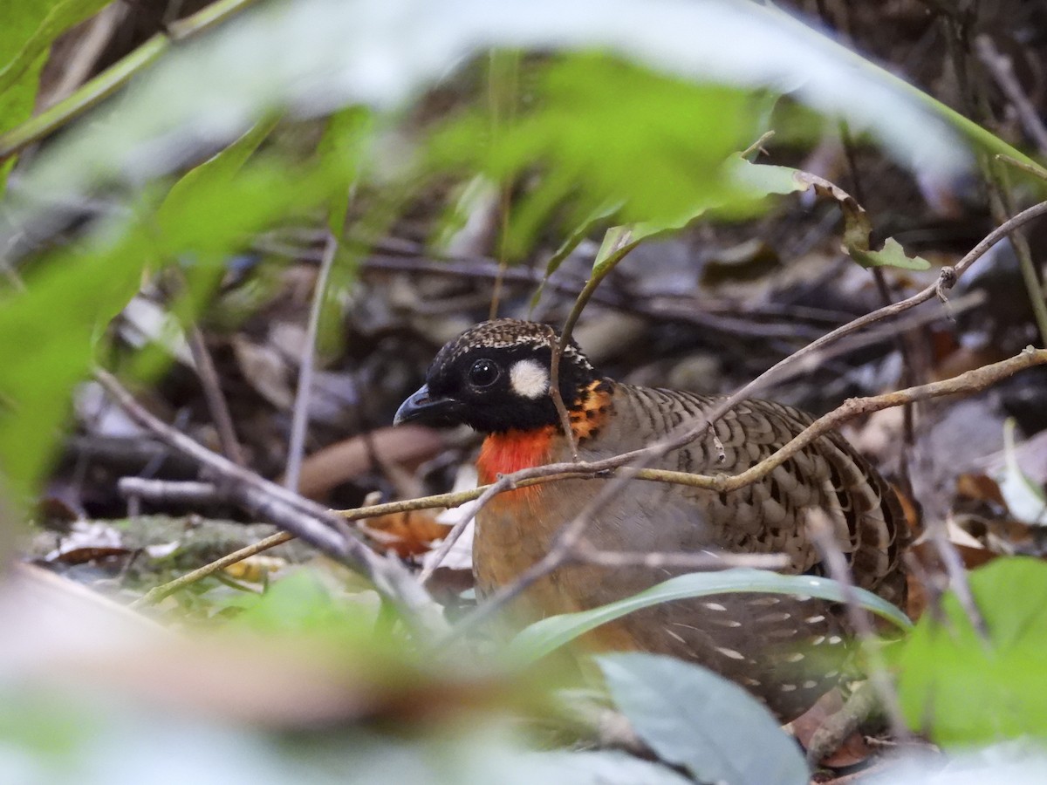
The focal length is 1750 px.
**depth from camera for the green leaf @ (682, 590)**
I'd estimate 40.6cm.

